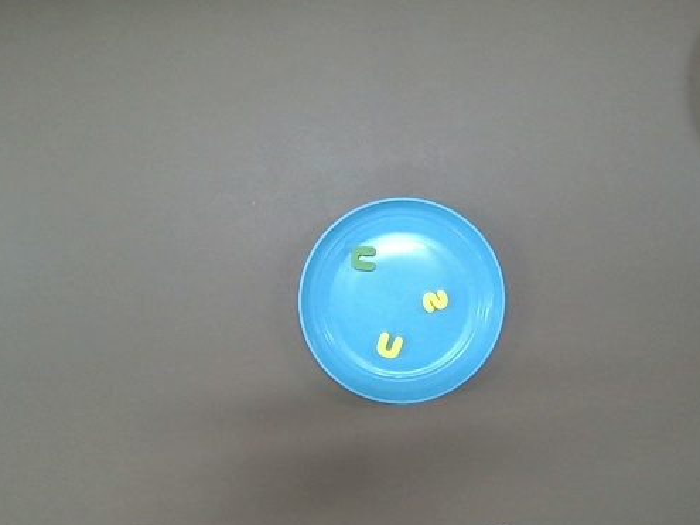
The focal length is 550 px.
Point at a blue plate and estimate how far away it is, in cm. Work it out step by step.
Position in the image: (402, 285)
Edge pixels: (299, 300), (505, 300)
Size in the image = 505 - 299 = 206 px
True size ≈ 19.7 cm
Depth = focal length · true size / size in the image = 550 · 19.7 / 206 = 52.6 cm
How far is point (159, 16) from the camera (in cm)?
51.3
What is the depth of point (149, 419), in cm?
56.3
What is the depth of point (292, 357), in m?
0.55
